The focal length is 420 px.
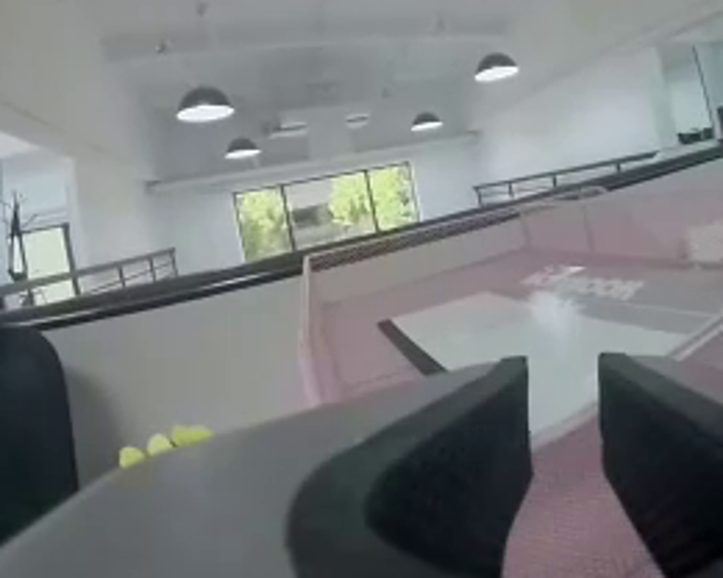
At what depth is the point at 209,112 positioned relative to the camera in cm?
374.6

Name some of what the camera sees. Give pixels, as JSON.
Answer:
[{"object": "notebook", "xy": [554, 323]}]

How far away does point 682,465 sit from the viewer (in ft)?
0.229

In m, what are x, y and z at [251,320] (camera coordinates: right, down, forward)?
(-0.174, 0.053, 0.744)

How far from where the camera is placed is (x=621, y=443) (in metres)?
0.093

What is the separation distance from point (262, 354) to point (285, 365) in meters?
0.040

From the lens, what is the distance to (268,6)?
4.027m

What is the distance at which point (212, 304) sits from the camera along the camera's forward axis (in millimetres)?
727

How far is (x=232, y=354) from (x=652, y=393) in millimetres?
725

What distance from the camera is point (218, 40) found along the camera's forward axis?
4.457 m

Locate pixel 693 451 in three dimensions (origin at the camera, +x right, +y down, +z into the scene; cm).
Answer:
(5.7, 3.6, 6.6)

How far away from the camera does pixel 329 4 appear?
4.045 m

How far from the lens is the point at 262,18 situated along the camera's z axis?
4233 mm
